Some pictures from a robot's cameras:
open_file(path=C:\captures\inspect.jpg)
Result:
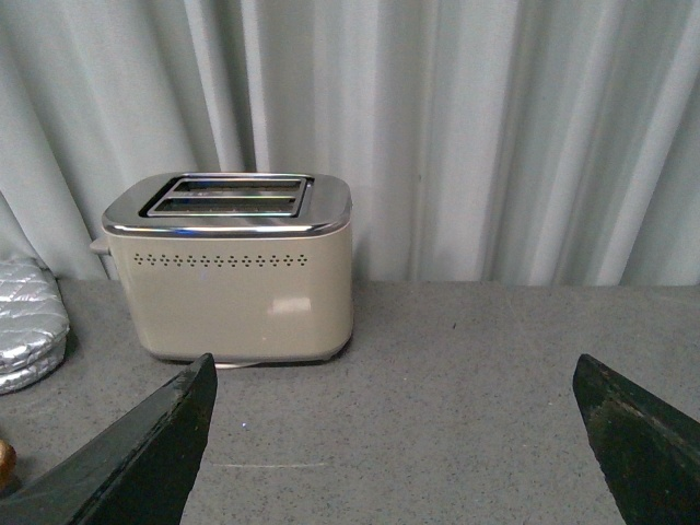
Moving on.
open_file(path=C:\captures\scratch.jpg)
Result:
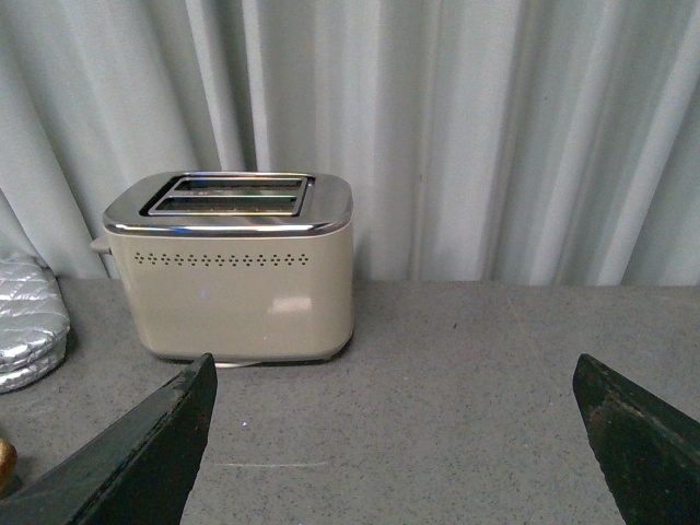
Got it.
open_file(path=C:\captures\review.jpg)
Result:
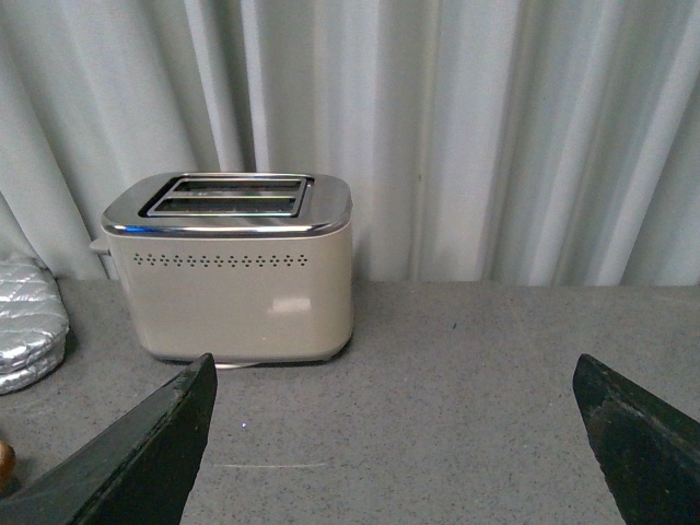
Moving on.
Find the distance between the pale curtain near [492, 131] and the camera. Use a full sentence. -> In this image, the depth of the pale curtain near [492, 131] is roughly 53.6 cm.
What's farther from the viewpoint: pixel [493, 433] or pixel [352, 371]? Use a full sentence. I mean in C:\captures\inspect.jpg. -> Comparing pixel [493, 433] with pixel [352, 371], the object at greater depth is pixel [352, 371].
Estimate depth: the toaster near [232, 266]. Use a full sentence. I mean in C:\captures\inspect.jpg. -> The z-distance from the camera to the toaster near [232, 266] is 41.9 cm.
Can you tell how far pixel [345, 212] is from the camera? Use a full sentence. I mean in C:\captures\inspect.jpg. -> Looking through the camera, pixel [345, 212] is about 43.5 cm away.
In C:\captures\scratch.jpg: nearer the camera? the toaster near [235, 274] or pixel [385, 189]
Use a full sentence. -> Between the toaster near [235, 274] and pixel [385, 189], the one more in the foreground is the toaster near [235, 274].
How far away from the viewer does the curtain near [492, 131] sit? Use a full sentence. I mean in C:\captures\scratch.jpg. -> Seen from the camera, the curtain near [492, 131] lies at a depth of 53.7 cm.
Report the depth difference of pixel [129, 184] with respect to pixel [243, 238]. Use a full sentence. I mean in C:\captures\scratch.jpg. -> The offset in depth of pixel [129, 184] relative to pixel [243, 238] is 18.6 cm.
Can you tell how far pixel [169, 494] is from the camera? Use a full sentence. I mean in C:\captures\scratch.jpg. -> The photo places pixel [169, 494] at a depth of 7.9 cm.
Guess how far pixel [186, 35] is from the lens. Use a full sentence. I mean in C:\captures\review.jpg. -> The distance from the camera to pixel [186, 35] is 51.5 cm.
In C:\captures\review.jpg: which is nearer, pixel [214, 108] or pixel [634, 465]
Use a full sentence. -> Comparing pixel [214, 108] and pixel [634, 465], the smaller distance from the camera belongs to pixel [634, 465].
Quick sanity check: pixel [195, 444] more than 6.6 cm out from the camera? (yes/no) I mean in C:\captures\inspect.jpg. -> yes
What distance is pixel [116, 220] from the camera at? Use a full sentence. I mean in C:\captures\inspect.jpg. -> Pixel [116, 220] appears at a camera distance of 41.2 cm.
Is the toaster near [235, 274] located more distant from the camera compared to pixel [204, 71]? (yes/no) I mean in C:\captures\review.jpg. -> no
